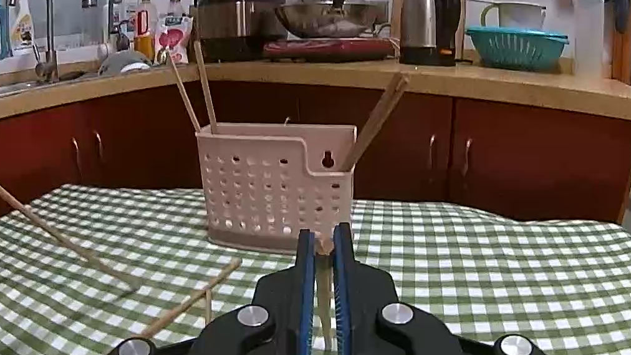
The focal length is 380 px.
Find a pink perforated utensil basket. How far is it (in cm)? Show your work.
Position in the image: (273, 181)
Edge pixels: (203, 185), (352, 188)
Size in pixels = sqrt((352 - 203)**2 + (188 - 185)**2) = 149 px
Physical size ~ 18.1 cm
Distance = focal length * physical size / size in pixels = 380 * 18.1 / 149 = 46.2 cm
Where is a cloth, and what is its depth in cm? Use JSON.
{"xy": [605, 319], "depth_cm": 28.0}
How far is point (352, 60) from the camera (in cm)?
100.6
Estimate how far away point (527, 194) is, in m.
0.654
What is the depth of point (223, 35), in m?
1.144
